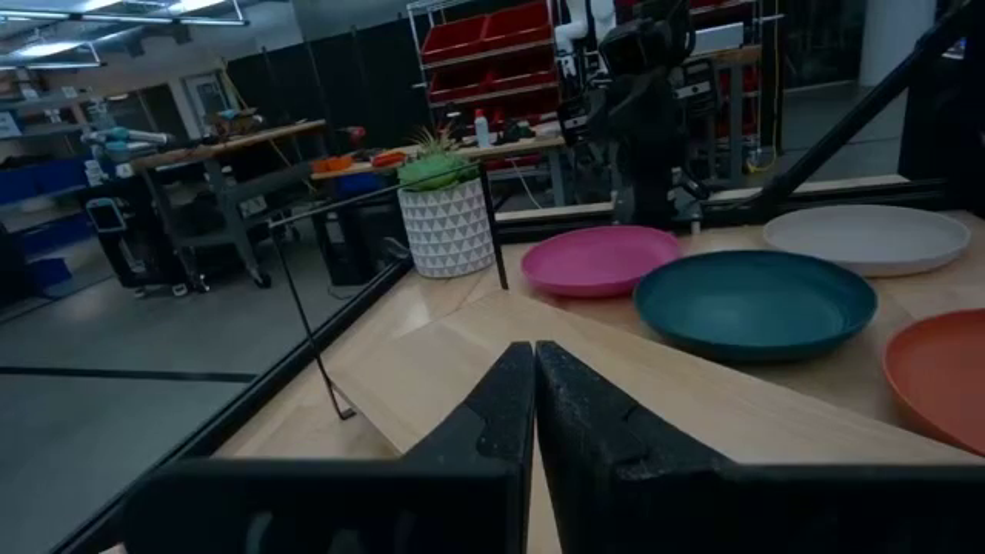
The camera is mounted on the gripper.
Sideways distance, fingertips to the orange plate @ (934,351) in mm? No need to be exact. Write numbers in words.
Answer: Right by three hundred sixteen millimetres.
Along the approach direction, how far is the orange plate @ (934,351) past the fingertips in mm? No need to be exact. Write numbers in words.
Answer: Two hundred thirty-two millimetres.
